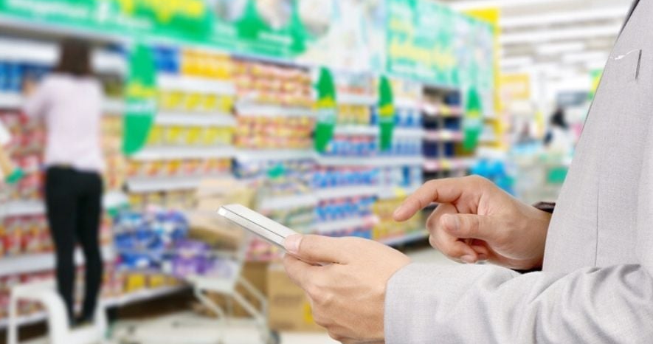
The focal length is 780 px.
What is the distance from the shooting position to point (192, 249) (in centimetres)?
429

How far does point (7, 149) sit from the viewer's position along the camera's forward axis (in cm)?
443

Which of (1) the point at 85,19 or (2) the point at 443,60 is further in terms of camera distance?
(2) the point at 443,60

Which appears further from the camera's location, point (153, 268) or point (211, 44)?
point (211, 44)

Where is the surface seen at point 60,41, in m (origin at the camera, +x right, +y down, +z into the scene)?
(-1.70, -0.83, 4.92)

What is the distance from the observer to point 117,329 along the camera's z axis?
171 inches

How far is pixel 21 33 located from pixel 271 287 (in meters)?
2.25

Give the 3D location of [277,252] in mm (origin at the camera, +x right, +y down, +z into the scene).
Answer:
(-340, 551, 5351)

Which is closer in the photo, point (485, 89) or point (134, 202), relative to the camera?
point (134, 202)

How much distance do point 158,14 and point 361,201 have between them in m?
3.44

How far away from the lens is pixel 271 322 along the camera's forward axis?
510cm

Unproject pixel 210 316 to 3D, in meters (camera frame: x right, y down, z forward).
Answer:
(-0.83, 1.03, 5.55)

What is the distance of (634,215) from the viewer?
0.77 metres

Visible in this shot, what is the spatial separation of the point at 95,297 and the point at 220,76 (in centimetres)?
219

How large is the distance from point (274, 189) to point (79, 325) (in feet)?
4.96

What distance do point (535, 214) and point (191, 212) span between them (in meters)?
3.36

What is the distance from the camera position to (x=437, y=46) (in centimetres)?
951

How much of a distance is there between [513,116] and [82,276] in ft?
52.0

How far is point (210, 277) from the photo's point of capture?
429 centimetres

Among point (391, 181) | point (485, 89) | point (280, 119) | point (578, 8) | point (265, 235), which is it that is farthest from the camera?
point (578, 8)

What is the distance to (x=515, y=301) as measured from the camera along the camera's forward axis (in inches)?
29.3

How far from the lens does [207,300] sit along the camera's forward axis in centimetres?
437

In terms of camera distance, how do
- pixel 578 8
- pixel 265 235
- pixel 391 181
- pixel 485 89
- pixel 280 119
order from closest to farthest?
pixel 265 235
pixel 280 119
pixel 391 181
pixel 485 89
pixel 578 8
